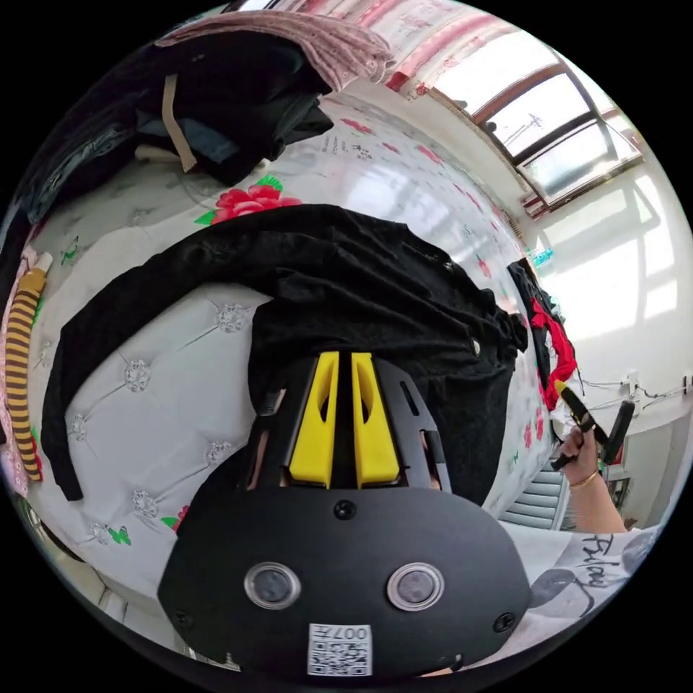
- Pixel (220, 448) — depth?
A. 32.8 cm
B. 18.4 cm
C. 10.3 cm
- B
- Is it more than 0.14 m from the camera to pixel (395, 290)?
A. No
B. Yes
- B
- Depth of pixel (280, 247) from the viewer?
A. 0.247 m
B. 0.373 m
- A
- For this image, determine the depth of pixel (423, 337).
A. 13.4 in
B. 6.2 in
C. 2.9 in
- A
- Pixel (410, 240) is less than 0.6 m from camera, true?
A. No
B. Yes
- B
